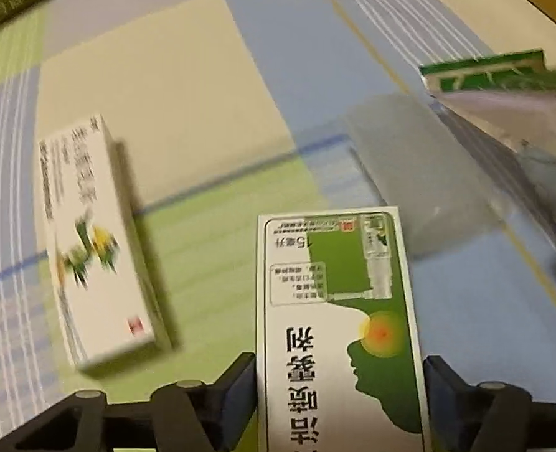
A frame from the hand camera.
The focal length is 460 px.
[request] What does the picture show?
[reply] A black gripper is at a white and green box with Chinese text, on a checked cloth with another white box, a translucent grey item and a partly visible green and white item nearby.
[request] Tell me how far into the scene the flat green-and-white cardboard box at (341, 329) sits, measured from the camera. Use meters. Number only.
[reply] 0.147
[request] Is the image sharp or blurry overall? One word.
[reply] Blurry
